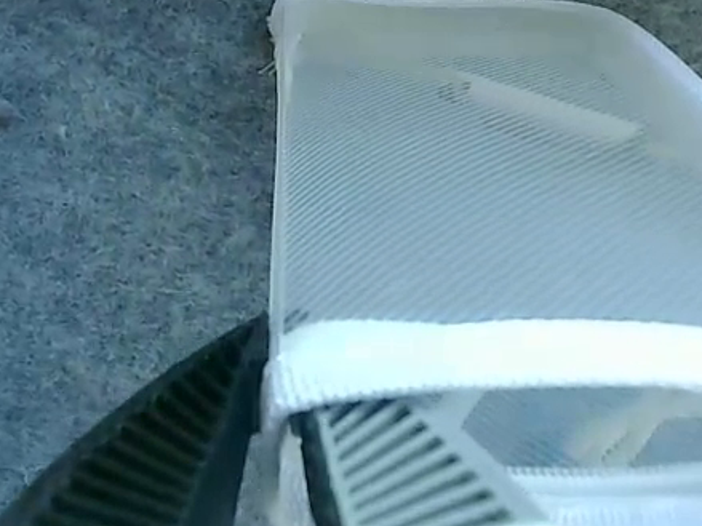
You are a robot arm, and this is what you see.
> I need to know if pixel [311, 18] is closer than 0.6 meters to the camera. True or false?
true
> If I'm looking through this camera, how far away is pixel [352, 462], in m?
0.097 meters
> is the camera less than 0.2 meters away from pixel [384, 498]
True or false?
true
> What's the range from the camera to pixel [402, 386], in m?
0.107 meters
> How far away from the viewer does pixel [234, 306] sit, in m?
0.277 meters
> Pixel [442, 366] — depth, in m?
0.108 meters
